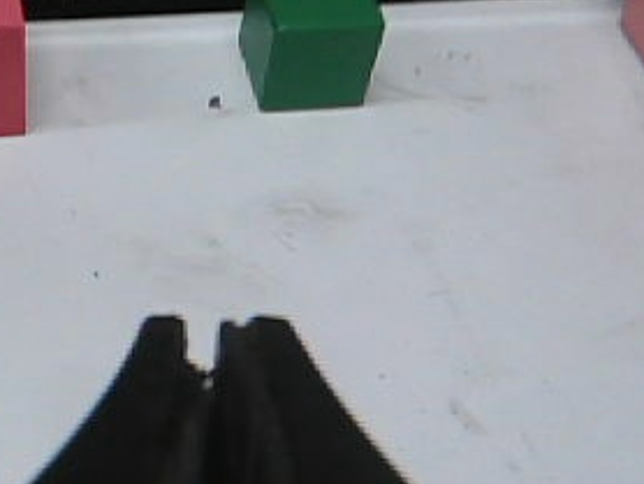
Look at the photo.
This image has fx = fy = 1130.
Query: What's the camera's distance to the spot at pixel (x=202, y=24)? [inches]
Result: That's 20.9 in.
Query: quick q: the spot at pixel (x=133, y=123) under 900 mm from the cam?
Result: Yes.
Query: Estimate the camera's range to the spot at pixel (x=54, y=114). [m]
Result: It's 0.476 m away.
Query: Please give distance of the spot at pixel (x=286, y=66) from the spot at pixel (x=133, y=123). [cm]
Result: Just about 7.0 cm.
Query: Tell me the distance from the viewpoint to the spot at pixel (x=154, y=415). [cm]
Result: I'd say 9.9 cm.
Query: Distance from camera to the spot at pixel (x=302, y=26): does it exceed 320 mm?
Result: Yes.
